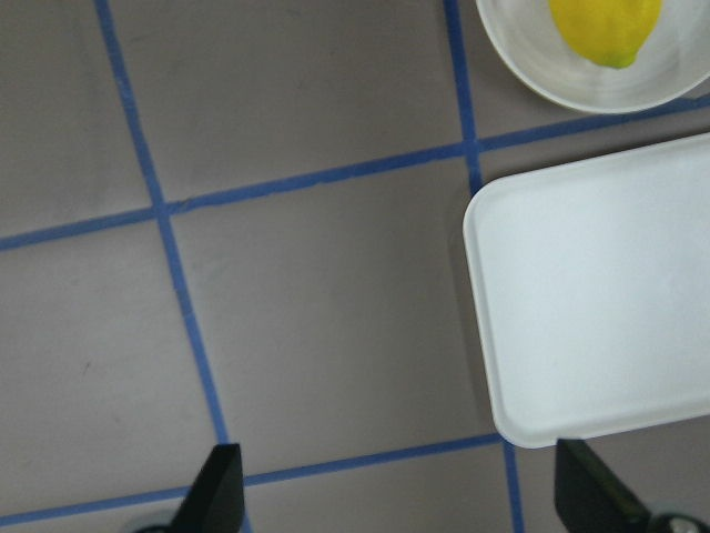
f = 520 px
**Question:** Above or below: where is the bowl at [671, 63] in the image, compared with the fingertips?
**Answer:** Above

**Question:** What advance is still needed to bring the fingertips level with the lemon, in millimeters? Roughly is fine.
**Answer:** 173 mm

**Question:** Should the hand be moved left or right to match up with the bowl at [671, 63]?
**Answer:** Right

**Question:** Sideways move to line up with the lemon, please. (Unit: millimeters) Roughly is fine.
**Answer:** Right by 139 mm

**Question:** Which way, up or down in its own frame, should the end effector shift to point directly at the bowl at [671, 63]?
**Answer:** Up

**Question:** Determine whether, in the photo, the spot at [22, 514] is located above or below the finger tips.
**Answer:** Below

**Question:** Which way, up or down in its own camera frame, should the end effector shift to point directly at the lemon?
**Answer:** Up

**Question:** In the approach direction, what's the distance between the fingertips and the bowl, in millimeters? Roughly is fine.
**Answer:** 216 mm

